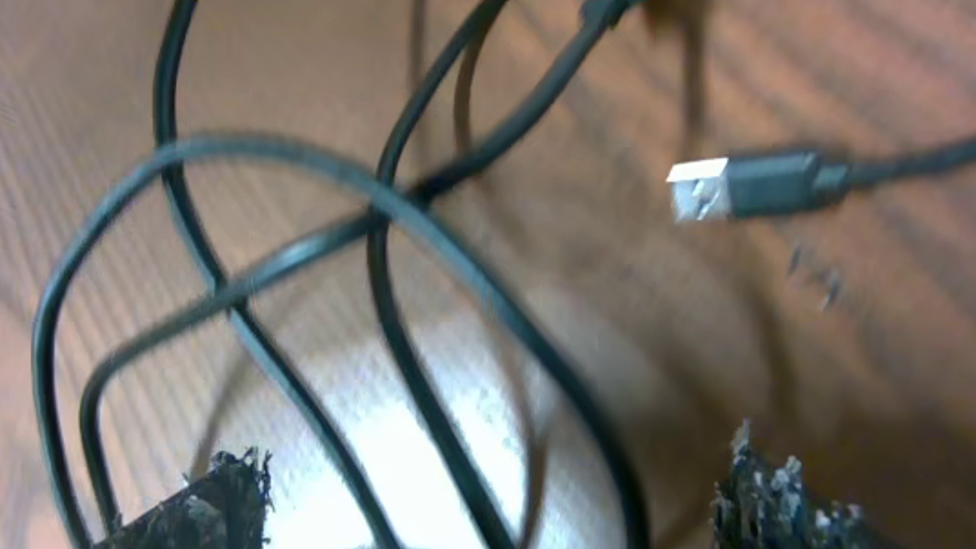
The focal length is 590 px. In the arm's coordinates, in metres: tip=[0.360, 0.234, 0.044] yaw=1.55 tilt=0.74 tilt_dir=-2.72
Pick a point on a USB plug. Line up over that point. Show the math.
USB plug: at (746, 188)
Where the gripper would land: (555, 487)
Offset right in the picture ≈ 0.048 m
Offset up in the picture ≈ 0.066 m
Picture right, in the arm's axes = (cos(yaw), sin(yaw)) = (cos(1.55), sin(1.55)) = (0.021, 1.000)
Picture up, in the arm's axes = (-sin(yaw), cos(yaw)) = (-1.000, 0.021)
Move = offset right * picture right + offset up * picture up = 0.048 * (0.021, 1.000) + 0.066 * (-1.000, 0.021) = (-0.065, 0.049) m
Target = tip + move = (0.360, 0.234) + (-0.065, 0.049) = (0.295, 0.283) m
Length of the move = sqrt((-0.065)^2 + 0.049^2) = 0.081 m
Lined up already (within 0.02 m)? 0.081 >= 0.02, so no
